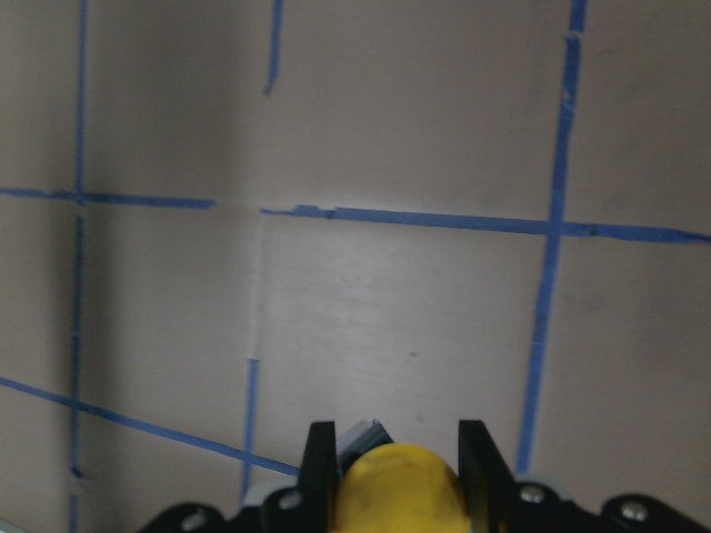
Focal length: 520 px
Operator: Between point (427, 385) and point (631, 63), which is further from where the shot was taken?
Robot: point (427, 385)
Operator: Depth reading at point (304, 380)? Report lengths in cm. Just the number.
Robot: 46.1
Operator: 78 centimetres — is point (637, 287) closer than that to the camera?
Robot: yes
Operator: Distance of point (526, 452) relative to point (631, 63)? Report lengths in cm. Just the number.
Robot: 28.2
Operator: Find the depth of point (526, 452). Report lengths in cm. Just the number.
Robot: 38.6
Operator: Distance, point (427, 385) to point (637, 287)? Report lengths in cm. Just the number.
Robot: 16.9
Operator: Is point (438, 170) more distant from the camera than 50 centimetres?
Robot: no
Operator: how far is it point (438, 170) to point (516, 200)
Report lengths in cm. Just the number.
Robot: 6.3
